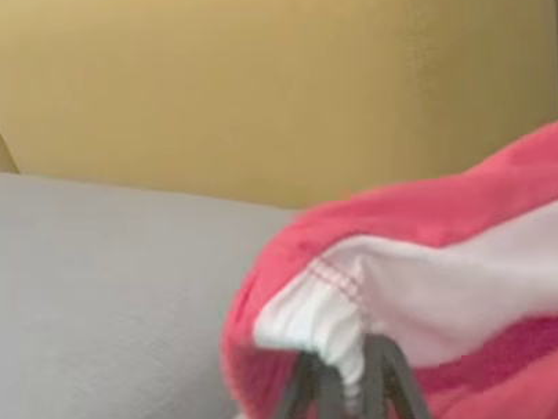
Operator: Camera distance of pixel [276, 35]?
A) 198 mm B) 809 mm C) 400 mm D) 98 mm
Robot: B
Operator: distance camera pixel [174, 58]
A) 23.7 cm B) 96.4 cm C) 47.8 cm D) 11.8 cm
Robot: B
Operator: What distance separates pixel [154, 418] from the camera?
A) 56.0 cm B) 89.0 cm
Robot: A
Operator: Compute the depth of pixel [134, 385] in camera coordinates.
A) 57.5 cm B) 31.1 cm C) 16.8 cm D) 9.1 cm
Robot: A
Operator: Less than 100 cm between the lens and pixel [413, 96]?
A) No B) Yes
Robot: B
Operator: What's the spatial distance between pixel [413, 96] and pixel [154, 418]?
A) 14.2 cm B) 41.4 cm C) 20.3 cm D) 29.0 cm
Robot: B
